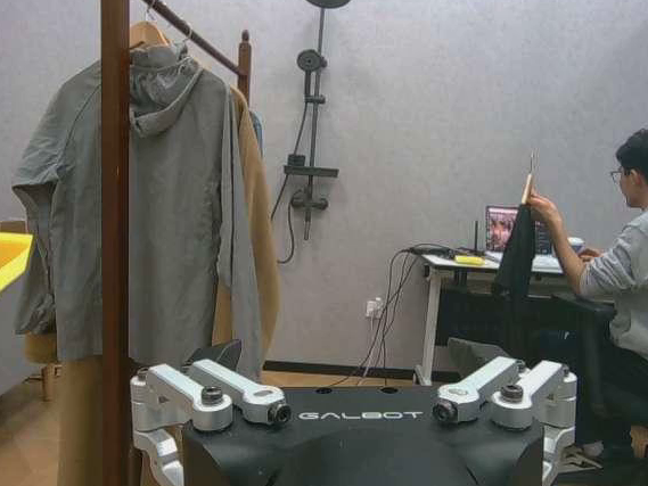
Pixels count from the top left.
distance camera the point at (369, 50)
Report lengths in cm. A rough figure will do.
232 centimetres
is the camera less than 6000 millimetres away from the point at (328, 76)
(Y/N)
Y
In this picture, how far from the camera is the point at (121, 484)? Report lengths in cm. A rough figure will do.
95 centimetres
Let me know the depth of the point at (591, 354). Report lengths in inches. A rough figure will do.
57 inches
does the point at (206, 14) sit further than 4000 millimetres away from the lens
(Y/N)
N
